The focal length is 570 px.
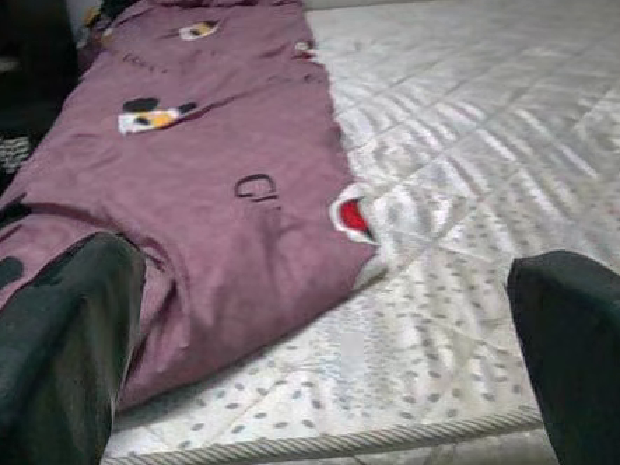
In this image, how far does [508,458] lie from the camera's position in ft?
1.199

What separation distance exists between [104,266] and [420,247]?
1.588ft

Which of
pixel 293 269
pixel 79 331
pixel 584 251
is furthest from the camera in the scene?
pixel 584 251

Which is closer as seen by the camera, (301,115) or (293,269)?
(293,269)

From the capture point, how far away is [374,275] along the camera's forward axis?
0.501m

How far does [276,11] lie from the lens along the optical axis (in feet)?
4.365

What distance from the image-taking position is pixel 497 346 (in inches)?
16.99

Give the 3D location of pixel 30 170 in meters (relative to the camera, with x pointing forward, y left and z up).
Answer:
(0.721, 0.365, 0.081)

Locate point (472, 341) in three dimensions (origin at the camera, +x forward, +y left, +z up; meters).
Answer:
(0.436, -0.122, -0.082)

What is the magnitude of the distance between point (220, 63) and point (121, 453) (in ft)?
2.645

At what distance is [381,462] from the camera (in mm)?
359

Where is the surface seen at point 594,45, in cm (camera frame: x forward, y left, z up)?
(110.0, -53.0, 34.9)

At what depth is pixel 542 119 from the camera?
2.630ft

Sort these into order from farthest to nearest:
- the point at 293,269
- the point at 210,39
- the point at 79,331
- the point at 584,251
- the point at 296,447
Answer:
the point at 210,39
the point at 584,251
the point at 293,269
the point at 296,447
the point at 79,331

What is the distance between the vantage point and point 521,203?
61.2 cm

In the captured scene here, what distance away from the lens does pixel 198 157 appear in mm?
692

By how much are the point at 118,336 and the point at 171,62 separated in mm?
1058

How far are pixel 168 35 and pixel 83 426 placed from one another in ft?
4.072

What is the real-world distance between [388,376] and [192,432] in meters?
0.142

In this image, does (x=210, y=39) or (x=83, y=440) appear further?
(x=210, y=39)

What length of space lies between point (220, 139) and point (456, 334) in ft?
1.394

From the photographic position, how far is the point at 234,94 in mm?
889

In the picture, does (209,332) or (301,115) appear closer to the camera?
(209,332)
